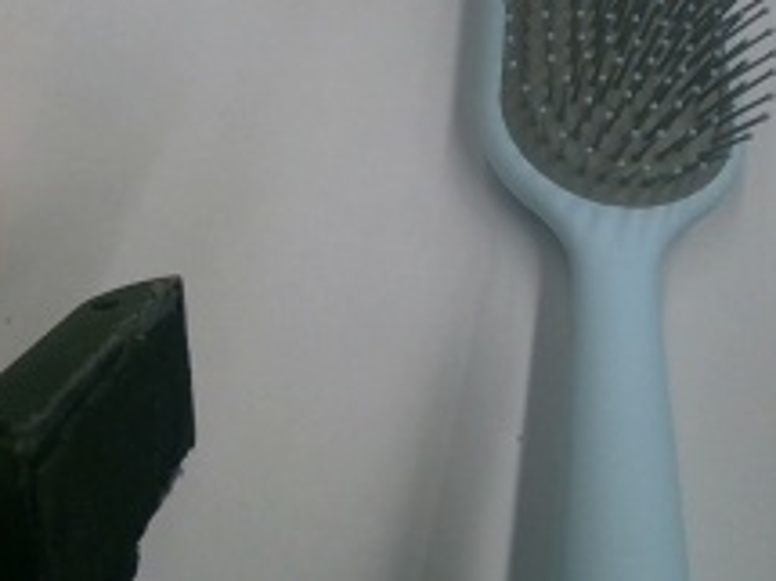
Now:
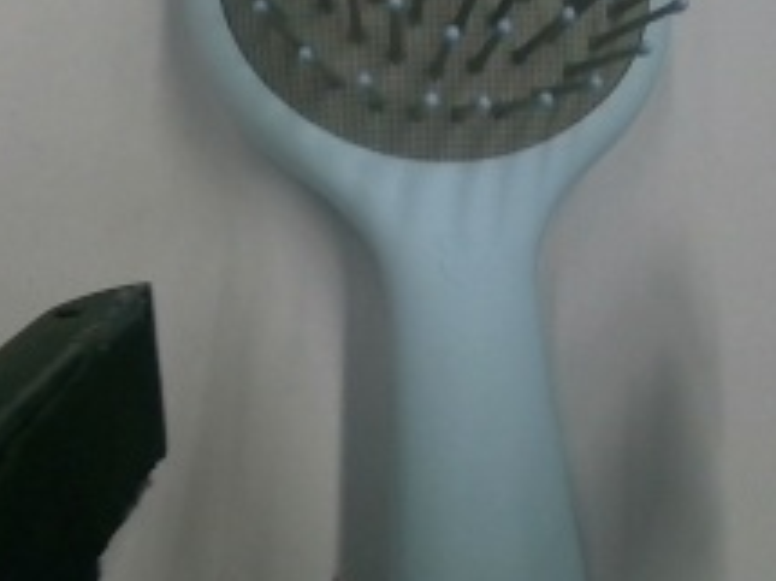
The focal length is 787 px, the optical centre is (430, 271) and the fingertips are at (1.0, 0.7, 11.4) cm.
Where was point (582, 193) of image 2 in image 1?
[687, 244]
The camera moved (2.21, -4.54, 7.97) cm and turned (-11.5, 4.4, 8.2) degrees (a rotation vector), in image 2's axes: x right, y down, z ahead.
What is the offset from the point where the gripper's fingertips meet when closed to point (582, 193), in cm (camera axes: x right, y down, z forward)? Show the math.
Match in image 1: (687, 244)
Lens distortion: small
With the camera's turn undone = (687, 244) rotated by (11.5, -4.4, -8.2) degrees = (611, 52)
Disparity in y = 52 − 193 = -141 px
Pixels from centre = 52 − 271 = -219 px
Depth = (focal length × move down − pixels from centre × move ahead) ÷ disparity = (787 × (-4.54) − (-219) × 7.97) ÷ (-141) = (-3572.98 − (-1745.43)) ÷ (-141) = -1827.55 ÷ (-141) = 13.0 cm
Right of the camera = (x − centre x) × depth ÷ focal length = (582 − 430) × 13.0 ÷ 787 = 2.5 cm
Down from the camera = (y − centre y) × depth ÷ focal length = (193 − 271) × 13.0 ÷ 787 = -1.3 cm
From the fingertips = (right, down, depth) − fingertips = (2.5, -1.3, 13.0) − (1.0, 0.7, 11.4) = (1.5, -2.0, 1.6) cm
Is that point where the fingertips would close? no
